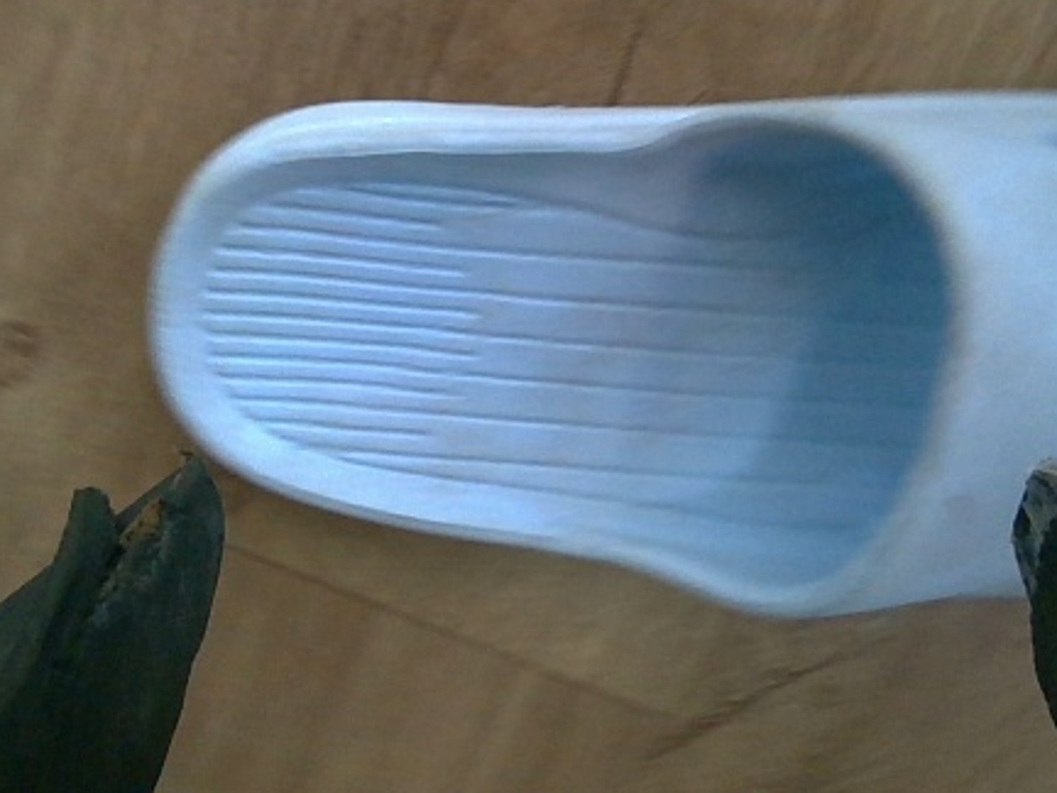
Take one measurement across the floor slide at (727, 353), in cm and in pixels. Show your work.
Physical size: about 9.5 cm
Endpoints: (727, 106), (727, 603)
Size in the image = 603 - 106 = 497 px
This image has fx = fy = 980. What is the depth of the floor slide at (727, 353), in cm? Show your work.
Distance from the camera = focal length * physical size / size in the image = 980 * 9.5 / 497 = 18.7 cm
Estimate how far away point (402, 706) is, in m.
0.230
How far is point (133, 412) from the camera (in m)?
0.202
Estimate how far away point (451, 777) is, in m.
0.236
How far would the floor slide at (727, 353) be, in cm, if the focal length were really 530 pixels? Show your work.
Distance from the camera = focal length * physical size / size in the image = 530 * 9.5 / 497 = 10.1 cm
